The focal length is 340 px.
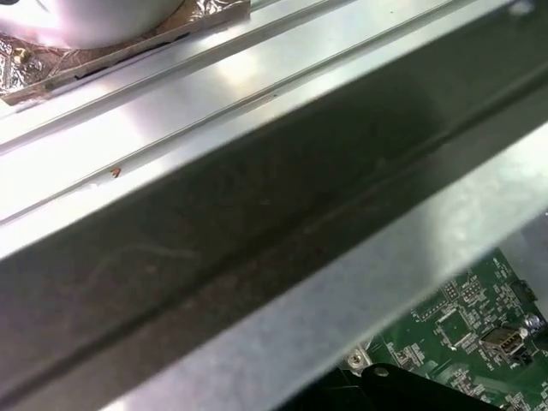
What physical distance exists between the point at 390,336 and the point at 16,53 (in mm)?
261

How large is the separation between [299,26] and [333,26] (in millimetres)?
24

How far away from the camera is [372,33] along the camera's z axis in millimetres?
236

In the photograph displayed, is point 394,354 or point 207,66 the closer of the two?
point 394,354

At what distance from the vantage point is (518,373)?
0.186 meters

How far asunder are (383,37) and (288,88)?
3.21 inches

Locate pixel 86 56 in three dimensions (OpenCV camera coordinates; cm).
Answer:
(-11.1, -9.1, 19.9)

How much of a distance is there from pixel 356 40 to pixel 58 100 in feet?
0.639

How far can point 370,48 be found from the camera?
0.770 ft

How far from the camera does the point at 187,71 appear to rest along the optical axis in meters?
0.213

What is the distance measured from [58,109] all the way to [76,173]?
0.040 metres

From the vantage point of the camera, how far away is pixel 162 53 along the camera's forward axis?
21.2 cm

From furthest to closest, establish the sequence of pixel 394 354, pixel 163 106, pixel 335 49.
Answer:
1. pixel 335 49
2. pixel 163 106
3. pixel 394 354

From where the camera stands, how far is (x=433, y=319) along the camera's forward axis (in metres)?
0.184

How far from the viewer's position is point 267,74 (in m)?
0.220

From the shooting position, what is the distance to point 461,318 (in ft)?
0.613

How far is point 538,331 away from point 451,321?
0.054 m

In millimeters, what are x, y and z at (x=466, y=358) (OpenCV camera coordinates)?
(105, 81, 183)

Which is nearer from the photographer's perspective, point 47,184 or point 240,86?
point 47,184

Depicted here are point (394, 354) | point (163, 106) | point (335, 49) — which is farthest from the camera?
point (335, 49)

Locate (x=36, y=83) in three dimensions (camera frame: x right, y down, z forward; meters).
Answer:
(-0.136, -0.072, 0.192)

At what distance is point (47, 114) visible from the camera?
194mm
